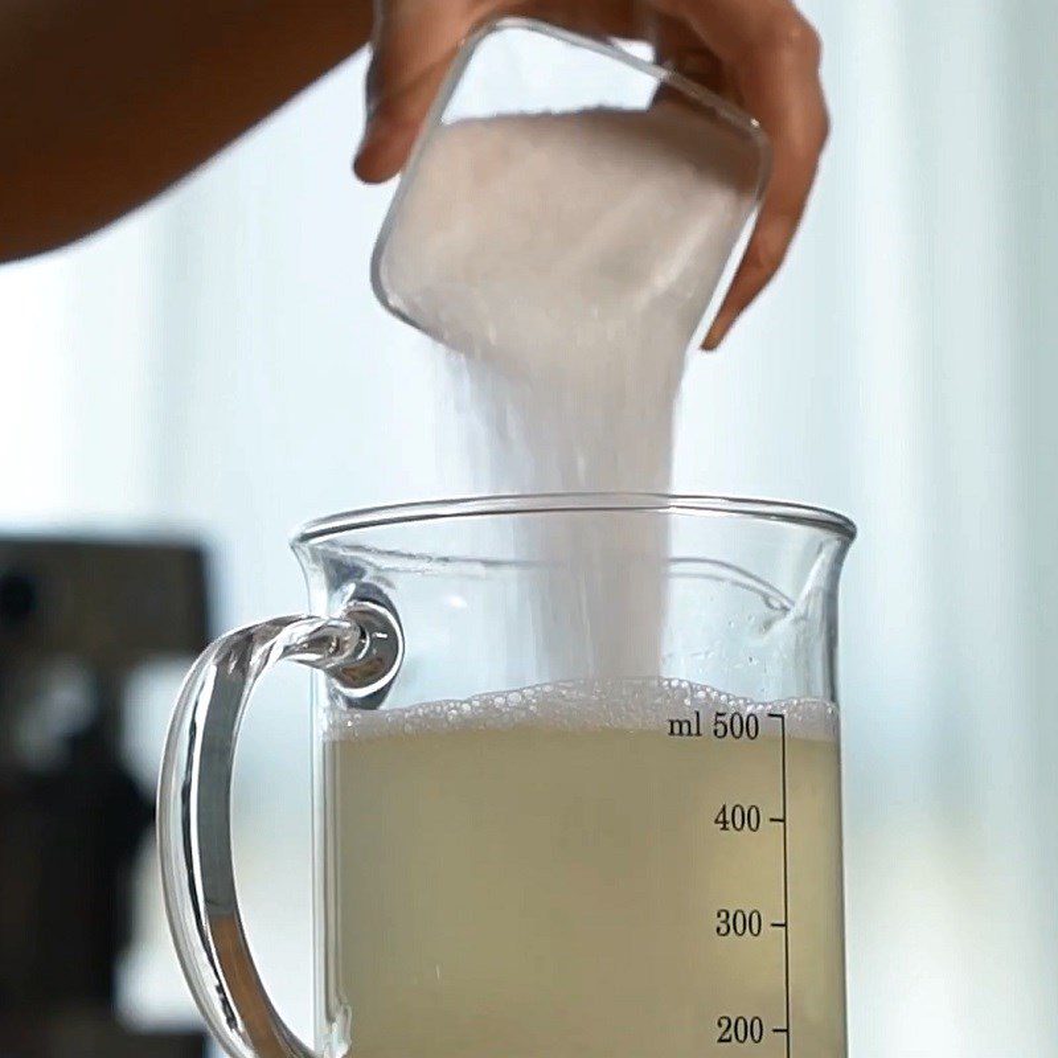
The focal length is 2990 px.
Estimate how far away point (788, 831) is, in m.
0.484
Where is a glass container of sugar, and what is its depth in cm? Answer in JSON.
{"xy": [566, 201], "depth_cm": 55.6}
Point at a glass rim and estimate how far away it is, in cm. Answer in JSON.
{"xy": [573, 504], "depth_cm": 46.9}
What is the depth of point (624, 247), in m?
0.555
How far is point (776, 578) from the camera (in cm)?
49.0
